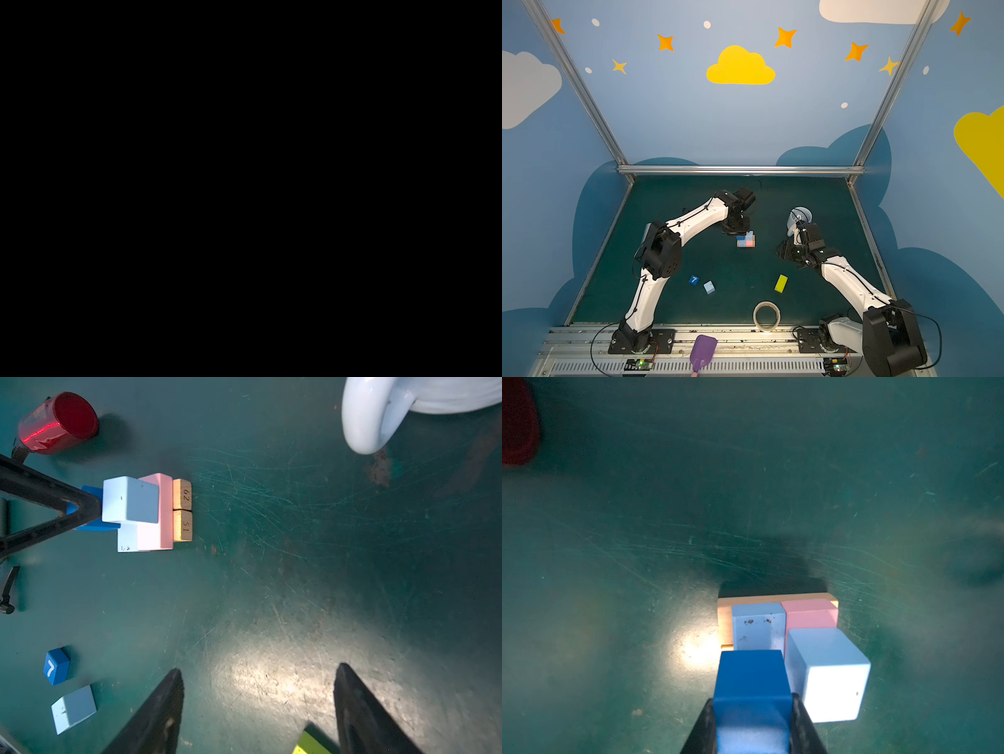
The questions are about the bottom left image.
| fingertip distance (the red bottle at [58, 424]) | 32.5 cm |
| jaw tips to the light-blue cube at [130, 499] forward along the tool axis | 11.0 cm |
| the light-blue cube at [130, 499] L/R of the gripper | left |
